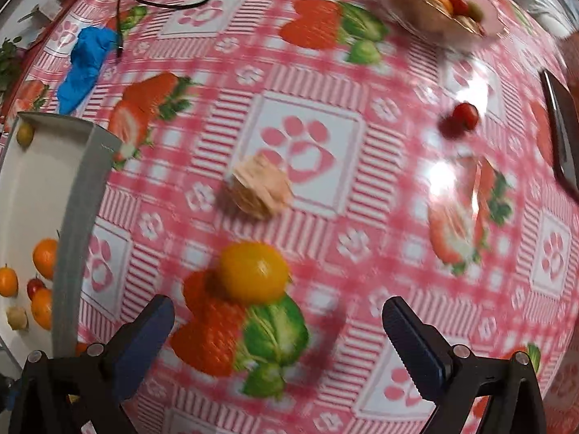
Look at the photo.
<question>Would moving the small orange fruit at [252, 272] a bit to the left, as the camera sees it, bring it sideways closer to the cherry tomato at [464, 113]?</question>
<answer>no</answer>
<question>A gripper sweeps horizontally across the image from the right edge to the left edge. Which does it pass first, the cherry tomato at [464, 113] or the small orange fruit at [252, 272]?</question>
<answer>the cherry tomato</answer>
